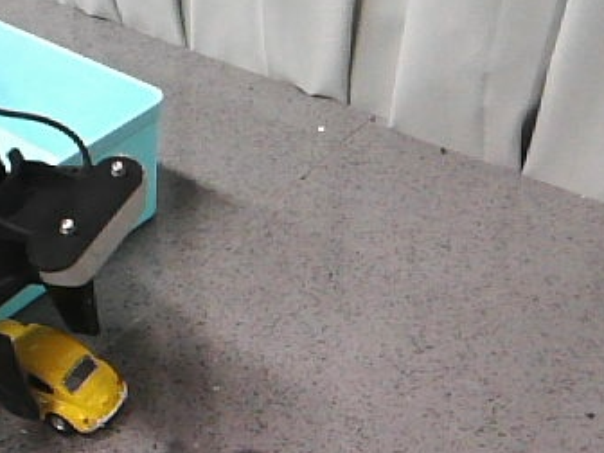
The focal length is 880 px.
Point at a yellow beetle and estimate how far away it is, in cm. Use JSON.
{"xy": [78, 389], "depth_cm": 50.2}
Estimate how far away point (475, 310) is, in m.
0.584
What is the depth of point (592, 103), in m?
0.616
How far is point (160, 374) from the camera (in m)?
0.547
